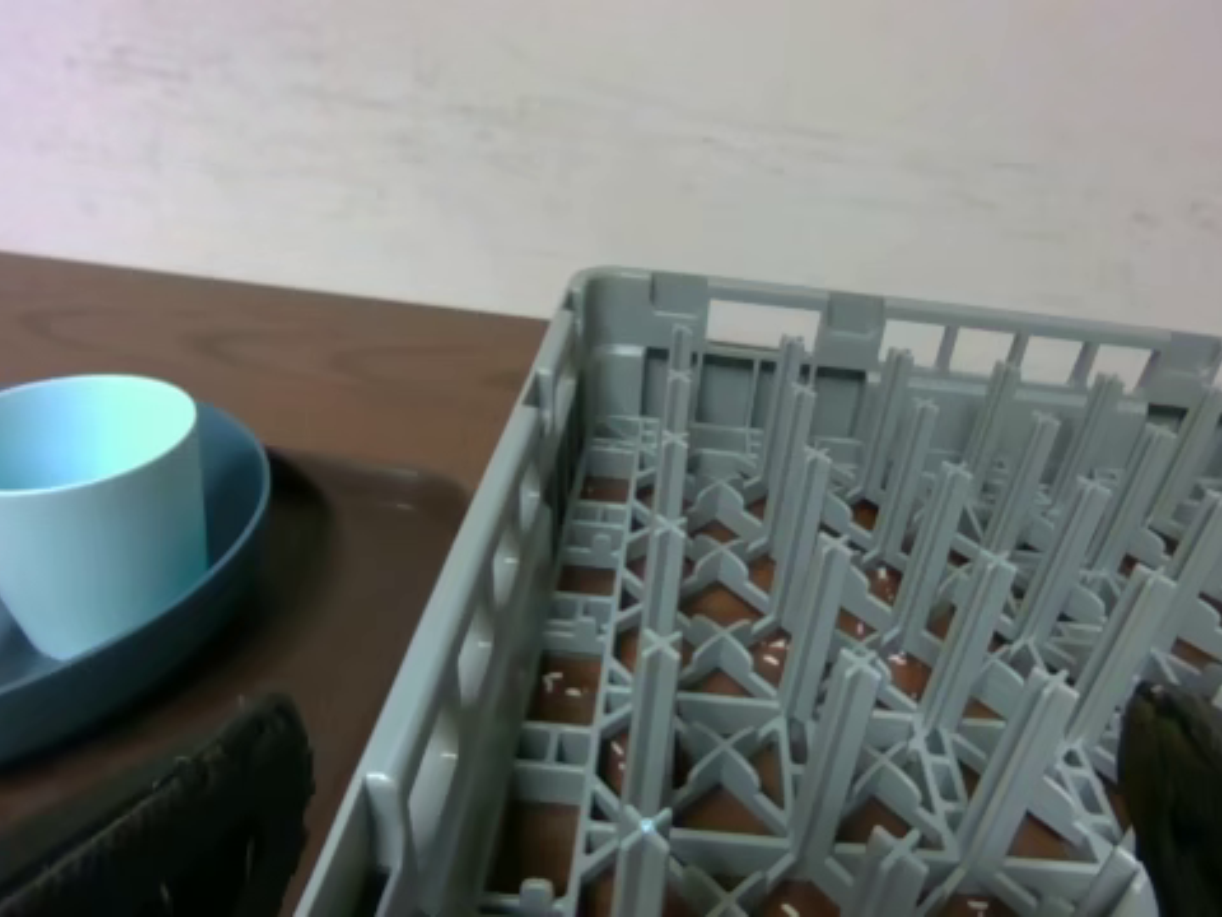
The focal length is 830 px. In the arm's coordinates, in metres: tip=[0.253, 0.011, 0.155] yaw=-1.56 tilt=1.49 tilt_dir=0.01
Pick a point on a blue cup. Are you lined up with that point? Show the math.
Blue cup: at (75, 510)
Spot straight below the gripper: below the picture
Gap right in the picture ≈ -0.183 m
Gap up in the picture ≈ 0.138 m
Picture right, in the arm's axes = (cos(yaw), sin(yaw)) = (cos(-1.56), sin(-1.56)) = (0.011, -1.000)
Picture up, in the arm's axes = (-sin(yaw), cos(yaw)) = (1.000, 0.011)
Move = gap right · picture right + gap up · picture up = -0.183 · (0.011, -1.000) + 0.138 · (1.000, 0.011) = (0.136, 0.185) m
New position = tip + move = (0.253, 0.011) + (0.136, 0.185) = (0.389, 0.196) m
Distance to move = √(0.136² + 0.185²) = 0.230 m
Lined up (within 0.02 m)? 0.230 ≥ 0.02, so no
